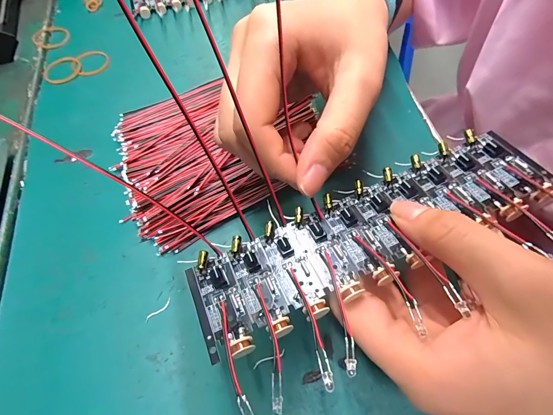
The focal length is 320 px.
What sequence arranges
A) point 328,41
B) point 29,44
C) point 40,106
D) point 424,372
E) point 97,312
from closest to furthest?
point 424,372 < point 328,41 < point 97,312 < point 40,106 < point 29,44

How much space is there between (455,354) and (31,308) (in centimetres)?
21.6

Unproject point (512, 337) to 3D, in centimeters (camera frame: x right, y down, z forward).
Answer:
(7.0, 3.8, 9.4)

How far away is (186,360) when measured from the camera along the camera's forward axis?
0.548 ft

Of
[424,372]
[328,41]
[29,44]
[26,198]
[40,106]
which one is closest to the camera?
[424,372]

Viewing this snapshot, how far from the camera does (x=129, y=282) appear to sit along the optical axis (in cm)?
18.8

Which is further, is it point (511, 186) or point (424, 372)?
point (511, 186)

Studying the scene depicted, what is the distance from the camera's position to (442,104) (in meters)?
0.373

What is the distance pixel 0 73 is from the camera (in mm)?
281

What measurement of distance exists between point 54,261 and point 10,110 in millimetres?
149

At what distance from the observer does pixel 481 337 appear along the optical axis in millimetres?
99

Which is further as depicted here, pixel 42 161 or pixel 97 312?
pixel 42 161

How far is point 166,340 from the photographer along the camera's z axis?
172mm

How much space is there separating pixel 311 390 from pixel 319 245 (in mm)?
76

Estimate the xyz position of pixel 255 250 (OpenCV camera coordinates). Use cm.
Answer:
(-1.0, 1.9, 14.2)

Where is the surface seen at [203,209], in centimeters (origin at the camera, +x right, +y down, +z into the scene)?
(-4.5, 0.1, 19.9)

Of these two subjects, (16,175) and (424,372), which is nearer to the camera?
(424,372)

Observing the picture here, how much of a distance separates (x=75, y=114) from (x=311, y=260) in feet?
0.755

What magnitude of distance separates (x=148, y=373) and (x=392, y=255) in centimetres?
13.6

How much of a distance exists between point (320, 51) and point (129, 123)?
0.560ft

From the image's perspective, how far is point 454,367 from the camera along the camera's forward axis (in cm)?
9.9

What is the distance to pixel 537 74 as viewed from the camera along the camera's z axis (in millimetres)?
176

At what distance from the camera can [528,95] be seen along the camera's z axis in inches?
7.27
